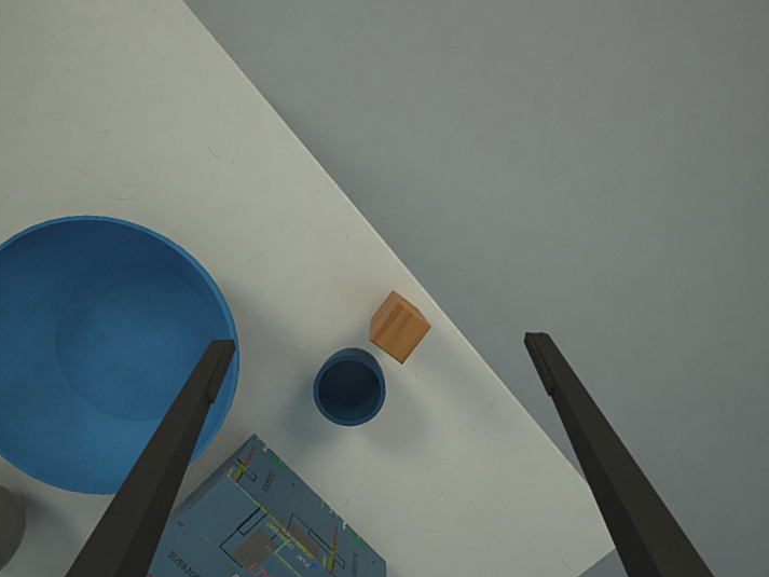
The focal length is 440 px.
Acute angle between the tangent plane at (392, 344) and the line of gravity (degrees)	90 degrees
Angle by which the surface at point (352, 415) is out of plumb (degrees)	3 degrees
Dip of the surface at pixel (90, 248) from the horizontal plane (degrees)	51 degrees
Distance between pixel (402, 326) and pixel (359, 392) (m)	0.092 meters
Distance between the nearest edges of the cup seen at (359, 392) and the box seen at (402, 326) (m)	0.018 meters
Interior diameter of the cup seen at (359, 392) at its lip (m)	0.040 meters
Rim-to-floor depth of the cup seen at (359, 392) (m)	0.025 meters
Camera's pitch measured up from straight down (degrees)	5 degrees
